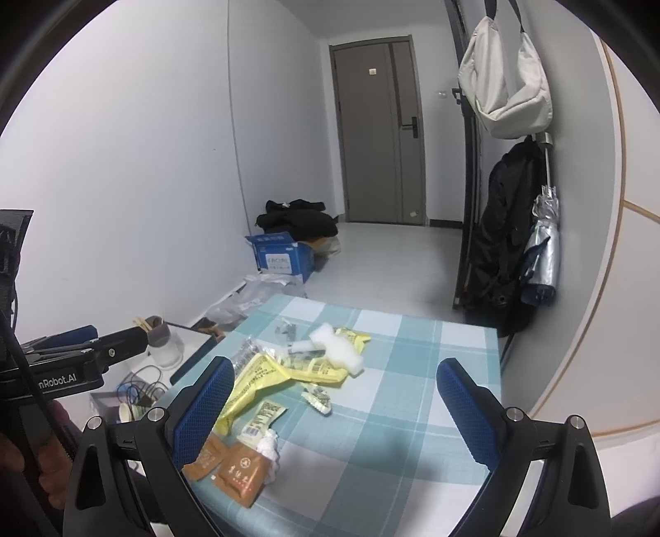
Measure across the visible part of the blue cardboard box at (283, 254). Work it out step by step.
Real span ≈ 37.7 cm
Endpoints: (252, 246), (314, 262)
Span in the image = √((314 − 252)² + (262 − 246)²) = 64 px
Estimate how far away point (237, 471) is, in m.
0.196
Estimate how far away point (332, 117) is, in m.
2.084
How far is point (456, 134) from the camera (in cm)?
179.0
